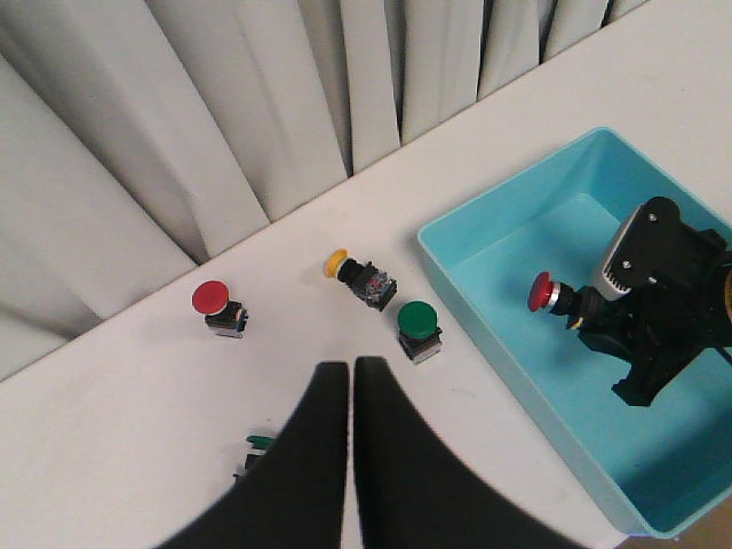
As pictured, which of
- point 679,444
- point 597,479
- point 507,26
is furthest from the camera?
point 507,26

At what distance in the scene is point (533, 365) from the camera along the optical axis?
0.557 meters

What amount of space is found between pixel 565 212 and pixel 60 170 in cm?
51.5

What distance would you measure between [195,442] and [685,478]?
458mm

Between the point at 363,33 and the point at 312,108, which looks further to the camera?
the point at 312,108

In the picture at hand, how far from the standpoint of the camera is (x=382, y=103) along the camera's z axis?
0.646 m

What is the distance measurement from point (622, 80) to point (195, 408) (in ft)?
2.180

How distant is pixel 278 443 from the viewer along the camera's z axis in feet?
0.271

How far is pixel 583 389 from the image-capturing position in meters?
0.538

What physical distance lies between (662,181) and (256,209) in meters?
0.437

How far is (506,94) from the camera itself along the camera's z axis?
76.2 cm

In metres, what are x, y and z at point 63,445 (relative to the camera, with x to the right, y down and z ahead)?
(-0.319, 0.207, 0.595)

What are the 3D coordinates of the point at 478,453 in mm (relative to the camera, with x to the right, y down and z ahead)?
(105, 192, 529)

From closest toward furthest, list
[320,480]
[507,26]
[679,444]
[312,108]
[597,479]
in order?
[320,480]
[597,479]
[679,444]
[312,108]
[507,26]

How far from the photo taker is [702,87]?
0.718 m

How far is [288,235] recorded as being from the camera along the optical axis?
27.37 inches

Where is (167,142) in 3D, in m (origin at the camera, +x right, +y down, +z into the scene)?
(-0.179, -0.096, 0.506)

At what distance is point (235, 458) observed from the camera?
560mm

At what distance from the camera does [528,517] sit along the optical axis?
6.5 cm

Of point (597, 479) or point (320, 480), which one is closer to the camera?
point (320, 480)

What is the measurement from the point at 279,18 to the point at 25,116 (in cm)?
21.4

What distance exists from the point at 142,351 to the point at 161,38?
1.165 ft
